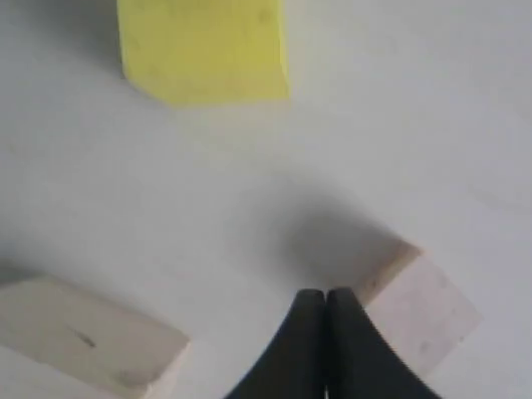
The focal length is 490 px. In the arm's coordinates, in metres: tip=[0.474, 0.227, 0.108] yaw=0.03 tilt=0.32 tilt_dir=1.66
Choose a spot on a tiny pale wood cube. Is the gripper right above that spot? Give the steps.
Tiny pale wood cube: at (90, 368)
Going straight down, the gripper lands at: (323, 246)
Error right in the image: about -0.087 m
Error up in the image: about -0.037 m
Image right, in the arm's axes = (cos(yaw), sin(yaw)) = (cos(0.03), sin(0.03)) = (1.000, 0.030)
Image up, in the arm's axes = (-sin(yaw), cos(yaw)) = (-0.030, 1.000)
Move = error right * image right + error up * image up = -0.087 * (1.000, 0.030) + (-0.037) * (-0.030, 1.000) = (-0.086, -0.040) m
New position = tip + move = (0.474, 0.227) + (-0.086, -0.040) = (0.388, 0.187) m
Distance to move = sqrt((-0.086)^2 + (-0.040)^2) = 0.095 m
Lined up (within 0.02 m)? 0.095 >= 0.02, so no
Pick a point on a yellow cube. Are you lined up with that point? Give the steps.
Yellow cube: at (202, 27)
Going straight down, the gripper lands at: (323, 246)
Error right in the image: about -0.047 m
Error up in the image: about 0.090 m
Image right, in the arm's axes = (cos(yaw), sin(yaw)) = (cos(0.03), sin(0.03)) = (1.000, 0.030)
Image up, in the arm's axes = (-sin(yaw), cos(yaw)) = (-0.030, 1.000)
Move = error right * image right + error up * image up = -0.047 * (1.000, 0.030) + 0.090 * (-0.030, 1.000) = (-0.050, 0.089) m
New position = tip + move = (0.474, 0.227) + (-0.050, 0.089) = (0.424, 0.316) m
Distance to move = sqrt((-0.050)^2 + 0.089^2) = 0.102 m
Lined up (within 0.02 m)? 0.102 >= 0.02, so no
